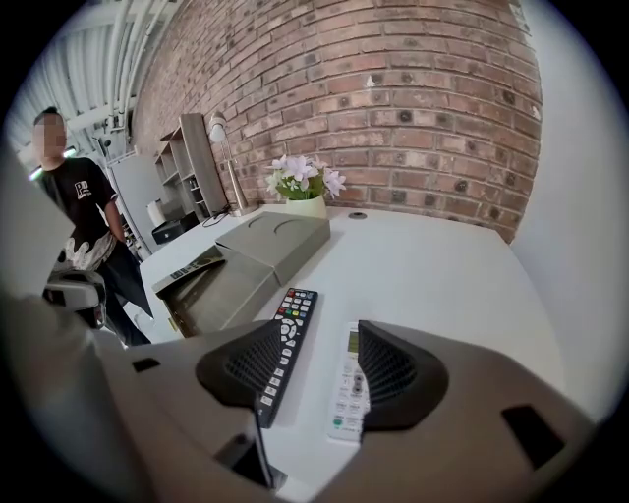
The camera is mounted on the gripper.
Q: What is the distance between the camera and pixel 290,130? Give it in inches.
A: 17.6 in.
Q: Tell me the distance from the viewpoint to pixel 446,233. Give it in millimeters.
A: 330 mm.
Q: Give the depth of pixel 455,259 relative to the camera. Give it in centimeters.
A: 25.1 cm.
